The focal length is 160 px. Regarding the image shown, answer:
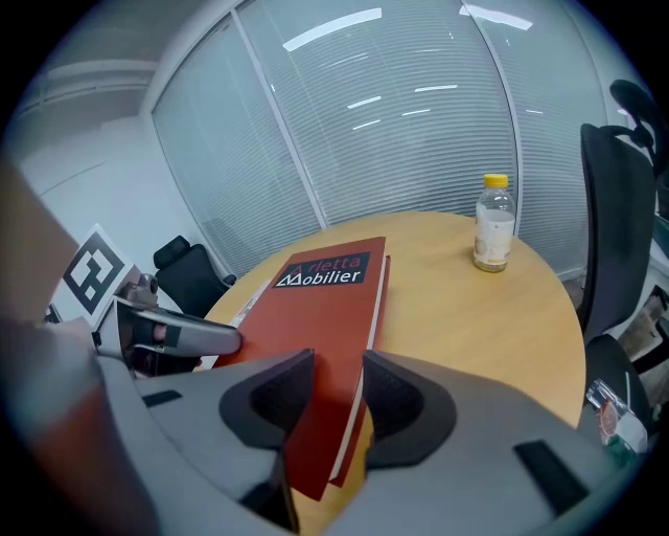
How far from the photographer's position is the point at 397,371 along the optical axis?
6.9 centimetres

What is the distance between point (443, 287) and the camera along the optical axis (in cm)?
24.5

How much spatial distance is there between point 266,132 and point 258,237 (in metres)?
0.665

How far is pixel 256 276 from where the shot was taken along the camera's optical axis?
0.594 metres

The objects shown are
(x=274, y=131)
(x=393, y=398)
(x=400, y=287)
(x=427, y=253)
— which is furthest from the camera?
(x=274, y=131)

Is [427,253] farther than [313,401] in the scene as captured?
Yes

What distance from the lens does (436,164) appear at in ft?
1.860

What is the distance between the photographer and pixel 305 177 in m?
0.739

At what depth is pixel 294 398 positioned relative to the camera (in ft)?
0.252

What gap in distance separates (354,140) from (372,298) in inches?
30.65

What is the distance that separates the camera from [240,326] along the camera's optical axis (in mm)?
160

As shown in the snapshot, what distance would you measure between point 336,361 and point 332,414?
0.039m

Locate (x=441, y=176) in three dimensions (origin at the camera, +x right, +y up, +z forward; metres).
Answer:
(0.495, 0.436, 0.587)

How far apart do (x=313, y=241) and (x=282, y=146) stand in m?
0.545

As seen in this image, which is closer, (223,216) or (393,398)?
(393,398)

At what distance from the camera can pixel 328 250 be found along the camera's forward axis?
207 mm

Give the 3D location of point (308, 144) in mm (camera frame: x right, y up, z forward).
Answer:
(-132, 616, 651)

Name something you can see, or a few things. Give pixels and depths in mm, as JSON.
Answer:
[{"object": "red cover", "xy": [319, 315], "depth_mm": 139}]
